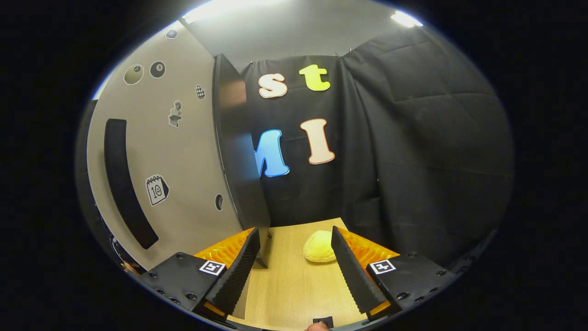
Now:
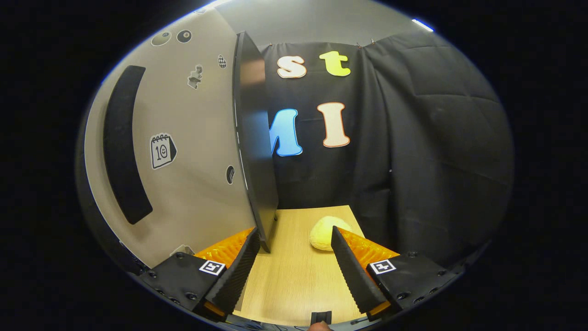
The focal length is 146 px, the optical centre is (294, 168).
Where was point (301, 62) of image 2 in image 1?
[282, 80]
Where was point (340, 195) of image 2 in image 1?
[330, 209]
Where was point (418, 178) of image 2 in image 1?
[406, 184]
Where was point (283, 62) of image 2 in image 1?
[264, 81]
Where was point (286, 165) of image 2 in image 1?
[275, 185]
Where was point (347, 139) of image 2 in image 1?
[332, 155]
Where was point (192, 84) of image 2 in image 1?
[173, 122]
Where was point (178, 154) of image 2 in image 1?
[170, 191]
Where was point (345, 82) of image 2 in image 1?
[325, 97]
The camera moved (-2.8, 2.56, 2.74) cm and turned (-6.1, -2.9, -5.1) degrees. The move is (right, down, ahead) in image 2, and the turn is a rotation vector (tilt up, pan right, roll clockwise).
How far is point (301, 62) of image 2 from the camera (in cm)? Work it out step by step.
Same point in image 1: (282, 80)
Lens distortion: too large to triangulate
Depth by eye ≈ 76.3 cm
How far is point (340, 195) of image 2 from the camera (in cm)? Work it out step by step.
Same point in image 1: (330, 209)
Lens distortion: too large to triangulate
Depth by eye ≈ 86.5 cm
